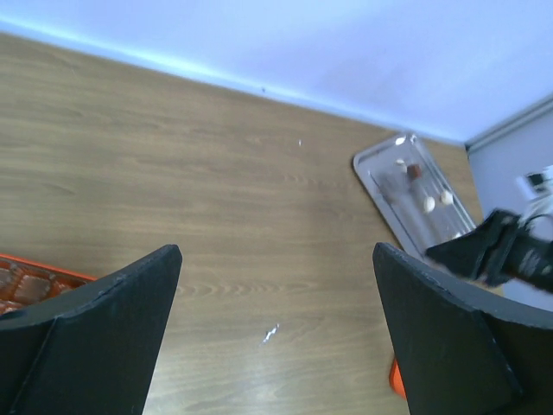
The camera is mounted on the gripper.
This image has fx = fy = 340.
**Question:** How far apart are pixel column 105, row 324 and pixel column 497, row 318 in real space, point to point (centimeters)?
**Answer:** Approximately 9.1 centimeters.

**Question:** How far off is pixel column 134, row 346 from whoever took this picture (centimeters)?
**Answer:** Approximately 10.4 centimeters.

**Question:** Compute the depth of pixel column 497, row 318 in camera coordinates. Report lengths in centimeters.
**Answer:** Approximately 6.5 centimeters.

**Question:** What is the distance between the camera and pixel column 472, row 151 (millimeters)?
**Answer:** Approximately 1006 millimeters.

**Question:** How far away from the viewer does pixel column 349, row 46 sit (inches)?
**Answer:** Approximately 25.1 inches.

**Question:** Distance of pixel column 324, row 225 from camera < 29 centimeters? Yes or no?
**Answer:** No.

